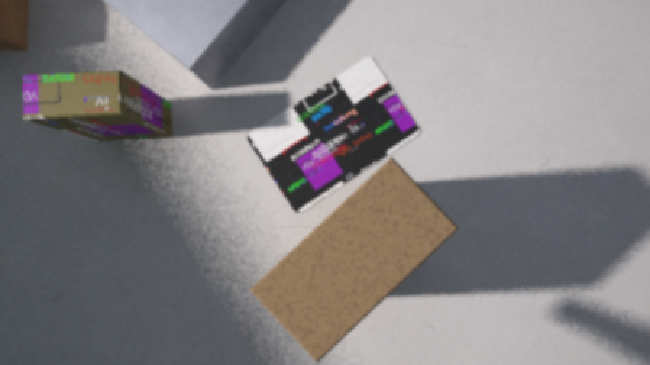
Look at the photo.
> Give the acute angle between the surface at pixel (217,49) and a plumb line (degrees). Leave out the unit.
1
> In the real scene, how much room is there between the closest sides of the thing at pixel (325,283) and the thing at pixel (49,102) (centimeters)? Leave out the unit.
10
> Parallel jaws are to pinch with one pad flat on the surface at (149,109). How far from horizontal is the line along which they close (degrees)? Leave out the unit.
0
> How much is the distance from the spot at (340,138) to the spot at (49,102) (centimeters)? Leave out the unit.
14
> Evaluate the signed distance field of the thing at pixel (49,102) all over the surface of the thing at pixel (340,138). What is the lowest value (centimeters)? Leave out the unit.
4
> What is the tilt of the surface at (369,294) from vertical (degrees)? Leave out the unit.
90
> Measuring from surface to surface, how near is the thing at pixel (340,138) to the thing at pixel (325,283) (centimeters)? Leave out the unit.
1
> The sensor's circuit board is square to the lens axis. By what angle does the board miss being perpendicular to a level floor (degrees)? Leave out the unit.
84
